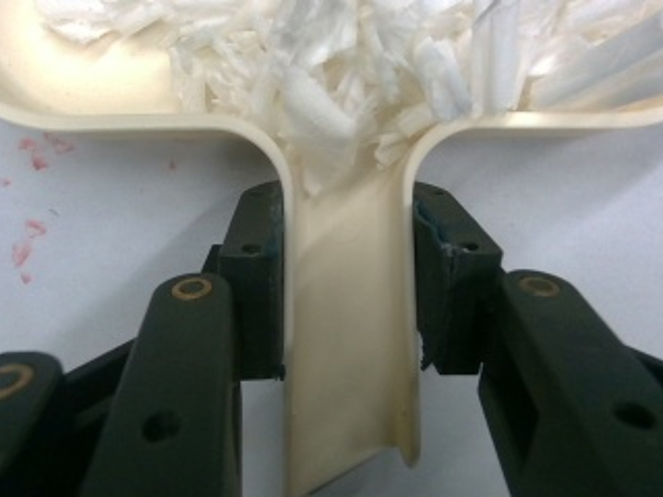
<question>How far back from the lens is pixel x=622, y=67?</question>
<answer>0.086 m.</answer>
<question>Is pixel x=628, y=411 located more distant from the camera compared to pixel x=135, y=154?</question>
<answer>No.</answer>
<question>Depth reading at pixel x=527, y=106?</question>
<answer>0.090 m.</answer>
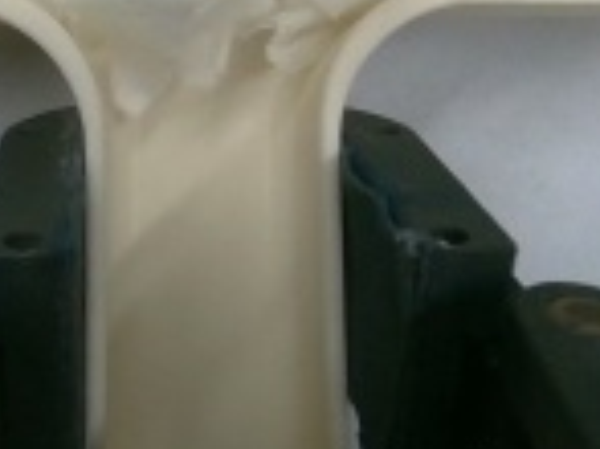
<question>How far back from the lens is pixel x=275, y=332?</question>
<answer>0.095 m.</answer>
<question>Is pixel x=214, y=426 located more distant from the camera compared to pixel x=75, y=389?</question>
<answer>Yes.</answer>
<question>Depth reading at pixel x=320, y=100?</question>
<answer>0.090 m.</answer>
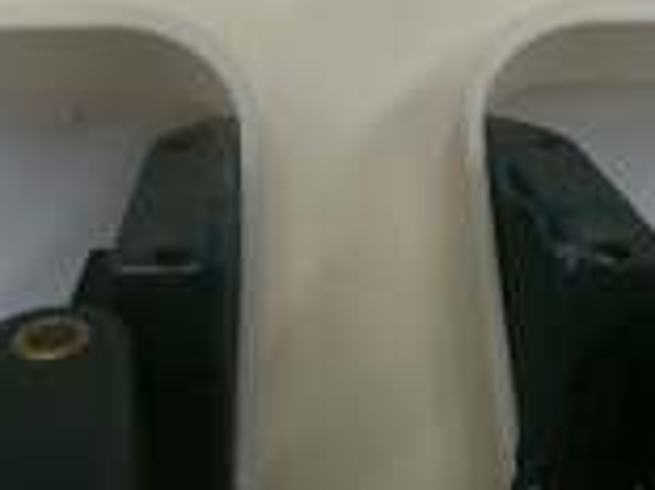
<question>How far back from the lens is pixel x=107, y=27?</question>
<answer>0.098 m.</answer>
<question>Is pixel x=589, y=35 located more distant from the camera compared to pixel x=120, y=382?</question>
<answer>Yes.</answer>
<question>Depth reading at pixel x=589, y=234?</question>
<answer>0.078 m.</answer>
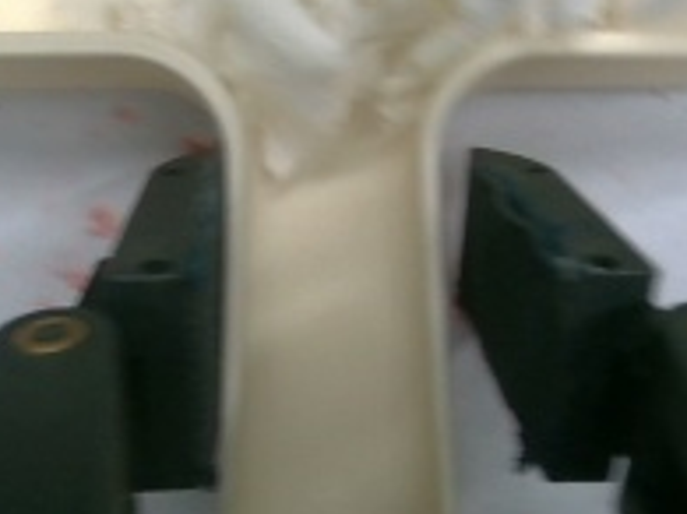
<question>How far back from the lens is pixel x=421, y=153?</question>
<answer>0.092 m.</answer>
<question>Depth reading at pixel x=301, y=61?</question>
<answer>0.089 m.</answer>
